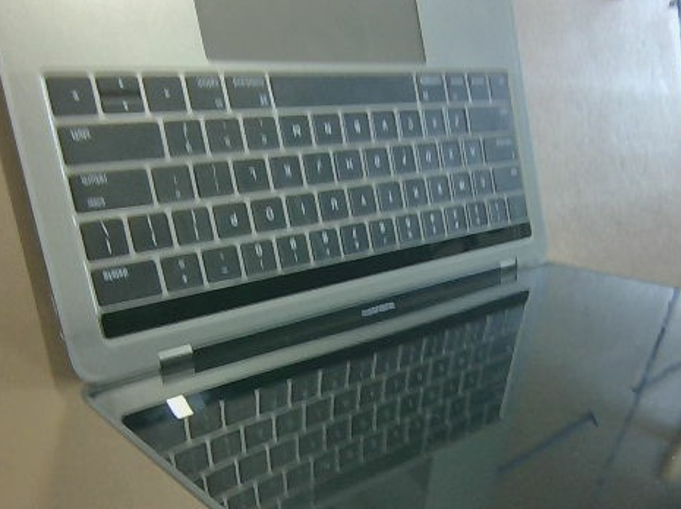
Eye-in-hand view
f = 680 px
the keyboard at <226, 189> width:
11 centimeters
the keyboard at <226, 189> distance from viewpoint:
32 centimeters
